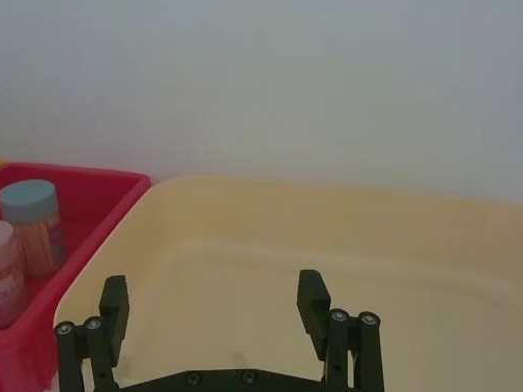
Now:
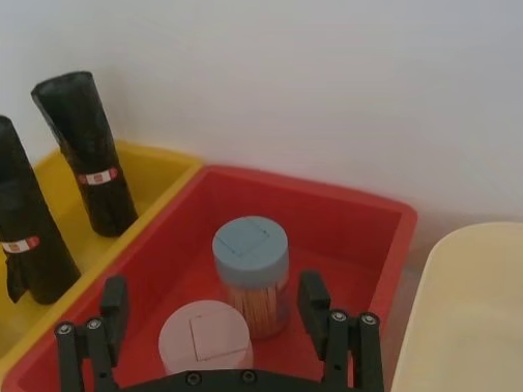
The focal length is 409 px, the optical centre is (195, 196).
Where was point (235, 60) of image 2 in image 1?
[25, 79]
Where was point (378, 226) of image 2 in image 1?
[128, 193]
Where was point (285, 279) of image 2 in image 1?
[54, 219]
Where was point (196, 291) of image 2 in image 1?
out of view
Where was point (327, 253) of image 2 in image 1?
[100, 223]
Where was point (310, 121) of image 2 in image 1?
[80, 123]
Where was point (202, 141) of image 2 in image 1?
[3, 145]
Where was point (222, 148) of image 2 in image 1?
[19, 150]
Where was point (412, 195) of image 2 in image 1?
[150, 171]
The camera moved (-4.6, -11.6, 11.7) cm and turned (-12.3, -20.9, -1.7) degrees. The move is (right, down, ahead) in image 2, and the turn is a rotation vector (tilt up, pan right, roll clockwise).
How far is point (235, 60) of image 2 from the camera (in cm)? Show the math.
Same point in image 1: (25, 79)
Lens distortion: small
Without the rotation = (25, 79) rotated by (12.3, 20.9, 1.7) degrees = (181, -13)
Disparity in y = -13 − 60 = -73 px
Pixels from centre = -13 − 196 = -209 px
Depth = (focal length × move down − pixels from centre × move ahead) / disparity = (409 × (-11.6) − (-209) × 11.7) / (-73) = (-4744.4 − (-2445.3)) / (-73) = -2299.1 / (-73) = 31.5 cm
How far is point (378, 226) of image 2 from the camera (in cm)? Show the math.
Same point in image 1: (128, 193)
Lens distortion: small
Without the rotation = (128, 193) rotated by (12.3, 20.9, 1.7) degrees = (281, 103)
Disparity in y = 103 − 226 = -123 px
Pixels from centre = 103 − 196 = -93 px
Depth = (focal length × move down − pixels from centre × move ahead) / disparity = (409 × (-11.6) − (-93) × 11.7) / (-123) = (-4744.4 − (-1088.1)) / (-123) = -3656.3 / (-123) = 29.7 cm
